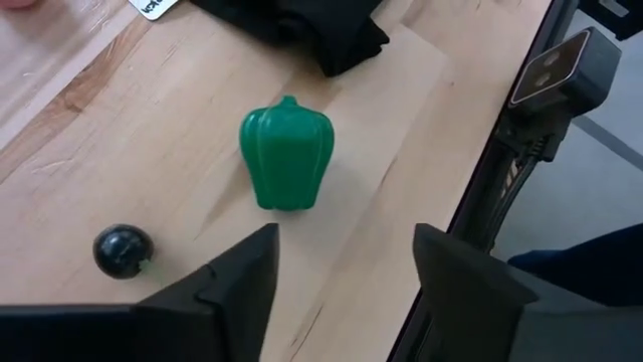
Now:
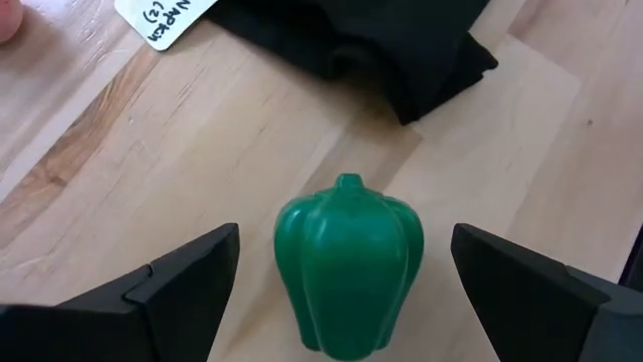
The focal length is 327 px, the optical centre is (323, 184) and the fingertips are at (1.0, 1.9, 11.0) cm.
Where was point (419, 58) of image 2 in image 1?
[333, 29]
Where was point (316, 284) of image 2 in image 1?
[267, 155]
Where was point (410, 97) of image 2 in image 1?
[329, 56]
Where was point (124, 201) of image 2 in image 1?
[127, 123]
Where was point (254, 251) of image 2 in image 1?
[225, 160]
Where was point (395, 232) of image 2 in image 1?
[314, 126]
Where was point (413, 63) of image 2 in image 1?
[329, 32]
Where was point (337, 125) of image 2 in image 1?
[282, 77]
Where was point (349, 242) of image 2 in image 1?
[286, 129]
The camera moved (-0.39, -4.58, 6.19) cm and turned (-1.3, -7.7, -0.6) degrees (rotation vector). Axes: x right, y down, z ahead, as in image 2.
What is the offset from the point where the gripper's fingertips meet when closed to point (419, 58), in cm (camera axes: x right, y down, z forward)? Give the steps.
Same point in image 1: (333, 29)
Lens distortion: small
Without the rotation = (333, 29) rotated by (1.3, 7.7, 0.6) degrees = (380, 18)
Shift in y = 18 - 58 = -40 px
Pixels from centre = 18 - 184 = -166 px
Depth = (focal length * move down - pixels from centre * move ahead) / shift = (327 * (-4.58) - (-166) * 6.19) / (-40) = (-1497.66 - (-1027.54)) / (-40) = -470.12 / (-40) = 11.8 cm
Right of the camera = (x - centre x) * depth / focal length = (419 - 323) * 11.8 / 327 = 3.5 cm
Down from the camera = (y - centre y) * depth / focal length = (58 - 184) * 11.8 / 327 = -4.5 cm
Offset = (right, down, depth) - fingertips = (3.5, -4.5, 11.8) - (1.0, 1.9, 11.0) = (2.5, -6.4, 0.8) cm
Between the fingers? no
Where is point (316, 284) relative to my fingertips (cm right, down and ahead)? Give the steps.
Same point in image 1: (267, 155)
Lens distortion: small
Without the rotation = (267, 155) rotated by (1.3, 7.7, 0.6) degrees = (312, 148)
Shift in y = 148 - 284 = -136 px
Pixels from centre = 148 - 184 = -36 px
Depth = (focal length * move down - pixels from centre * move ahead) / shift = (327 * (-4.58) - (-36) * 6.19) / (-136) = (-1497.66 - (-222.84)) / (-136) = -1274.82 / (-136) = 9.4 cm
Right of the camera = (x - centre x) * depth / focal length = (316 - 323) * 9.4 / 327 = -0.2 cm
Down from the camera = (y - centre y) * depth / focal length = (284 - 184) * 9.4 / 327 = 2.9 cm
Offset = (right, down, depth) - fingertips = (-0.2, 2.9, 9.4) - (1.0, 1.9, 11.0) = (-1.2, 1.0, -1.6) cm
Between the fingers? yes
